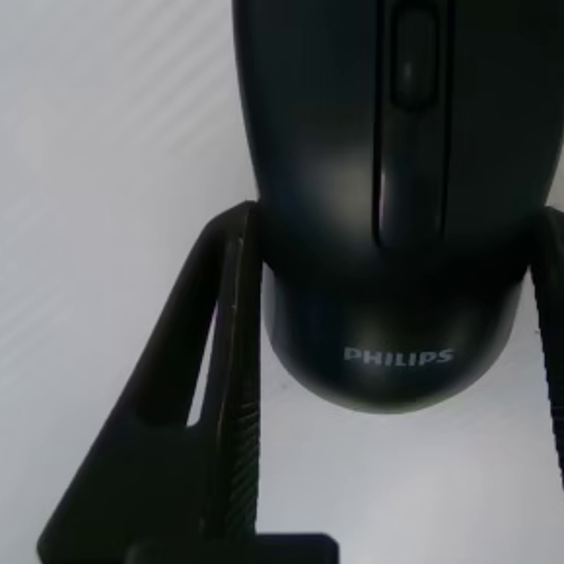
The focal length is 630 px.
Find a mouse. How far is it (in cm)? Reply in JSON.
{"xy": [413, 2], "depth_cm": 9.3}
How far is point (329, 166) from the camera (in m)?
0.101
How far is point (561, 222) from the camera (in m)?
0.111
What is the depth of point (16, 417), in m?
0.196
